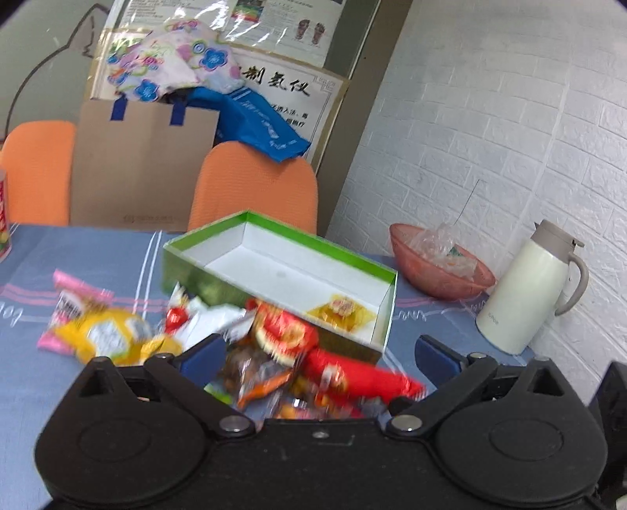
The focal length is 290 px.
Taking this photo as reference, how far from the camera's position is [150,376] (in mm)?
75

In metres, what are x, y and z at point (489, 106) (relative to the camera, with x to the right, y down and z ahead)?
(0.437, -0.429, 0.587)

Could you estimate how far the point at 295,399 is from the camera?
0.210 m

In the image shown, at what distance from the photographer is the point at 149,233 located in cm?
43.7

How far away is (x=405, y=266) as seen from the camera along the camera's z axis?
55.2 cm

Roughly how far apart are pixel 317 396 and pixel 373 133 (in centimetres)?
103.9

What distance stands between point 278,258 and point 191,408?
436 mm

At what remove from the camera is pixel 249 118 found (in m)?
0.663

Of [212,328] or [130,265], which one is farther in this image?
[130,265]

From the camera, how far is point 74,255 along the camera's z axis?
0.312 m

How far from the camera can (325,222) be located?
1264mm

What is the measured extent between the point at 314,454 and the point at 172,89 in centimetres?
82.1

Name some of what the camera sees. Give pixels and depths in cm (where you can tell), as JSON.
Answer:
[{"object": "red packet", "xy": [361, 375], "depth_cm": 21.6}, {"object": "printed can", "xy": [3, 220]}, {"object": "cardboard bag", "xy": [141, 169], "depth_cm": 64.0}, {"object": "pink bowl", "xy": [439, 275], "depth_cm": 48.8}, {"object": "open green box", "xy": [282, 271], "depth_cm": 47.4}, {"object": "blue tablecloth", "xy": [98, 251], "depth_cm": 34.3}]

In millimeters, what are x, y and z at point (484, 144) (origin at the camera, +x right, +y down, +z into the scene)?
(416, -321, 615)

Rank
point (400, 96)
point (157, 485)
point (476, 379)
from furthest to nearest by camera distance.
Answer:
point (400, 96) → point (476, 379) → point (157, 485)

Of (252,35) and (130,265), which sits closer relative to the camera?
(130,265)

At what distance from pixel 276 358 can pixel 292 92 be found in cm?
96.6

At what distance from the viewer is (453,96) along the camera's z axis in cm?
68.5
